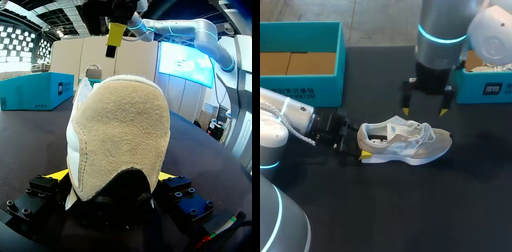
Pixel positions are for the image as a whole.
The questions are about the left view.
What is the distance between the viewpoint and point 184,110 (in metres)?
2.434

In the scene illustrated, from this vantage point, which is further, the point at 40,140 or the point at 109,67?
the point at 109,67

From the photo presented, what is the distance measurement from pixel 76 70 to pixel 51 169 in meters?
2.508

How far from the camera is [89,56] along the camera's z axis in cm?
193.1

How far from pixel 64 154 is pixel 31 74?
334 millimetres

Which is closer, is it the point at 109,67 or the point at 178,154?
the point at 178,154

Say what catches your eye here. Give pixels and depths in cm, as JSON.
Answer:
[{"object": "sneaker", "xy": [119, 136], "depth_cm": 5.6}]

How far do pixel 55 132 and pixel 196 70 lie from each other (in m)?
2.134

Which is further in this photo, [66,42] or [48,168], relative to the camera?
[66,42]

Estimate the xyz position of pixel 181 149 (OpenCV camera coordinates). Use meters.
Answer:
(0.135, 0.055, 0.244)

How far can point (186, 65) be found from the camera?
1542 mm

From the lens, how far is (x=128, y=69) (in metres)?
2.015

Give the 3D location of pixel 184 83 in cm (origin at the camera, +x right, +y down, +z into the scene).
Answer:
(137.7, -96.2, 217.9)

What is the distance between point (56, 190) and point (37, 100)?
1.243 ft

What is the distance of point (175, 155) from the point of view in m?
0.215

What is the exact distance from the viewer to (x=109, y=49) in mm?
210

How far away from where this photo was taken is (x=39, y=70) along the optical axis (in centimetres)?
278.1

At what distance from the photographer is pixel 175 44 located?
1469 millimetres
